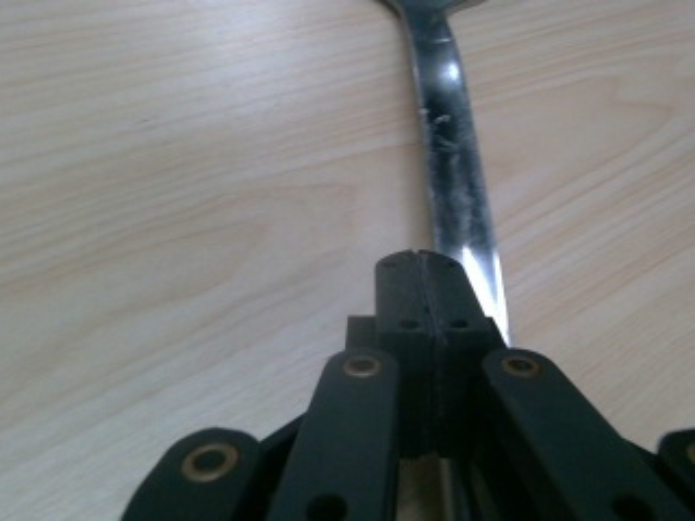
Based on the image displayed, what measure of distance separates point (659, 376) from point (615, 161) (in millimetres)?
77

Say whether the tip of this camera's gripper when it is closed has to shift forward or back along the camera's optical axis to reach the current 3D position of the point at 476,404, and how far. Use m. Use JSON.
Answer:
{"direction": "back", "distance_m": 0.041}

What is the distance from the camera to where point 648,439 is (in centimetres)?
11.9

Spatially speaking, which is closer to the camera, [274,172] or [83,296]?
[83,296]

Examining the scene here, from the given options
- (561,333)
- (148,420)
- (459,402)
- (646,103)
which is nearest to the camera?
(459,402)

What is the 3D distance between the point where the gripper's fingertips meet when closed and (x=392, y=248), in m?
0.027

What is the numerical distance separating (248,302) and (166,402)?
3.1cm

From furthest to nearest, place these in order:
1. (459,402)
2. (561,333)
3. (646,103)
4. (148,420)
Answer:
1. (646,103)
2. (561,333)
3. (148,420)
4. (459,402)

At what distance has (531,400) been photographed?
0.194 feet

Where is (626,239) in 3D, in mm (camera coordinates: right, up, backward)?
(90, 7, -147)

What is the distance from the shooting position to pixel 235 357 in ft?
0.389

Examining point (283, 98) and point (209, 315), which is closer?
point (209, 315)

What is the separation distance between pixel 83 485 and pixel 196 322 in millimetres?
42

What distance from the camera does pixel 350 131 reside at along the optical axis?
155mm

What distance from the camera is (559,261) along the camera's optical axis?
0.462 ft

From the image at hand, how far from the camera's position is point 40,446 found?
0.347ft

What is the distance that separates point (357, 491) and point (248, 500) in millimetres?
12

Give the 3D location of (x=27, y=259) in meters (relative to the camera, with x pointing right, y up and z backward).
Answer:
(-0.082, 0.000, -0.124)

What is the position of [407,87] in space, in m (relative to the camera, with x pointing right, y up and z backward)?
(0.021, 0.062, -0.167)

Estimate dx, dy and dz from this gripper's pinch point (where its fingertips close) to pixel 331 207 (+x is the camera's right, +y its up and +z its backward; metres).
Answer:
(-0.020, 0.023, -0.028)

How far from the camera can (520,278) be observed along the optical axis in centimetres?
13.7

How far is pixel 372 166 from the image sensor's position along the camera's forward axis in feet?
0.491

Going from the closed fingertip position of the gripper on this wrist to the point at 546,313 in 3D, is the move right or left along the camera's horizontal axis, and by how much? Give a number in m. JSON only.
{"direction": "right", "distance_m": 0.042}

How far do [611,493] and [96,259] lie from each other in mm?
125

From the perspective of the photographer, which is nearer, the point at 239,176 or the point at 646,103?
the point at 239,176

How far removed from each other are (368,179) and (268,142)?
33 mm

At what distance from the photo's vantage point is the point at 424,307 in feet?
0.264
